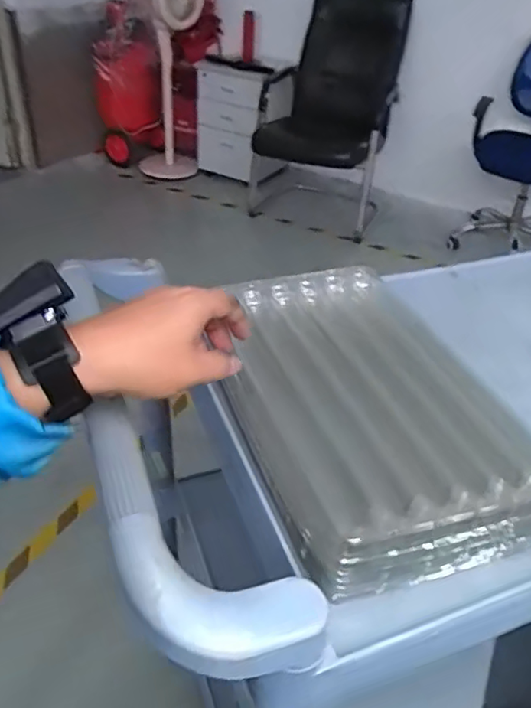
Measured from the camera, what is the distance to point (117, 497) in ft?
1.202

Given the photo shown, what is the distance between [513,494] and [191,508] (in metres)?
0.583

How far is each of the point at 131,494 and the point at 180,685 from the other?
2.721 ft

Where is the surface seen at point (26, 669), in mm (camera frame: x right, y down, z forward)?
(-438, 577, 1115)

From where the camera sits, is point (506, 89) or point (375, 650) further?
point (506, 89)

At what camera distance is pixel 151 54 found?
8.153 ft

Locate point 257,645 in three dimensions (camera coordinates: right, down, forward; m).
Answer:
(-0.004, 0.166, 0.342)

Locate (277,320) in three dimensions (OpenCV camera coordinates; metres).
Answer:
(0.014, -0.038, 0.645)

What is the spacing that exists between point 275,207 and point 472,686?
217.7 centimetres

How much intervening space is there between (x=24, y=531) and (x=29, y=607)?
16.5 centimetres

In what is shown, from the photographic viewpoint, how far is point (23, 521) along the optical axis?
1310 mm

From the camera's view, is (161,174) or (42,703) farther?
(161,174)

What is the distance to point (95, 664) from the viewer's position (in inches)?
43.20

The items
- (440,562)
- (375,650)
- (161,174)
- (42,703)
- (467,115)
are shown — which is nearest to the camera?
(375,650)

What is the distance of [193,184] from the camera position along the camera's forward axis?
267.3 cm

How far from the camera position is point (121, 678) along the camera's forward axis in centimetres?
107.2

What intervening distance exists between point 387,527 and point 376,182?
2.383 m

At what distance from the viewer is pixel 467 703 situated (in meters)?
0.677

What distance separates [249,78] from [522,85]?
110.1cm

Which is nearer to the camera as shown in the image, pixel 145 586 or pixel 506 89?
pixel 145 586

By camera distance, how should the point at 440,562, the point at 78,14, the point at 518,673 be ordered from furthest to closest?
the point at 78,14
the point at 518,673
the point at 440,562

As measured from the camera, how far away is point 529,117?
7.523 ft

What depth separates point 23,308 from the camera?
0.392 meters
